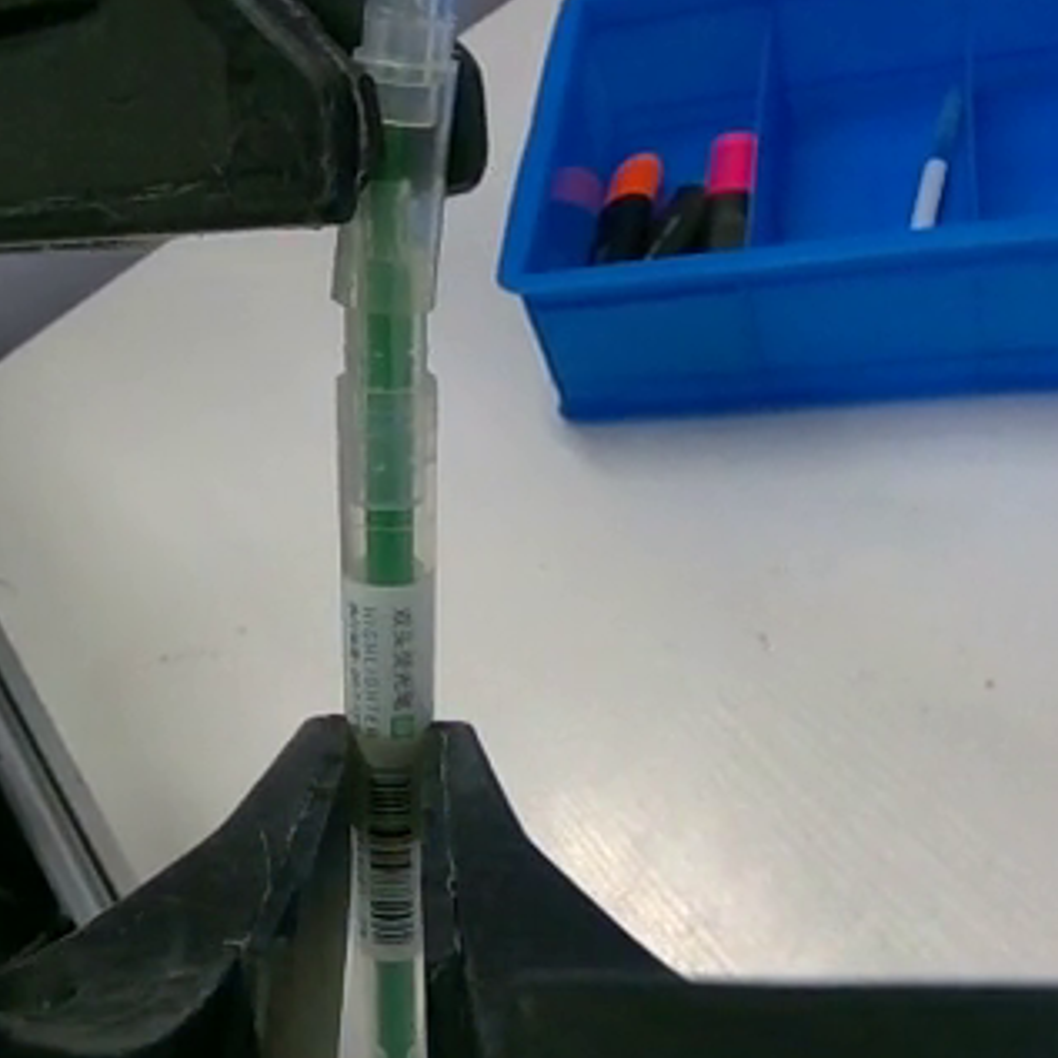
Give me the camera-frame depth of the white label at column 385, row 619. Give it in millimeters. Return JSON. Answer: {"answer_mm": 133}
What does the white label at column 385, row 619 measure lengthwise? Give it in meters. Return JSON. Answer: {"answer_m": 0.016}
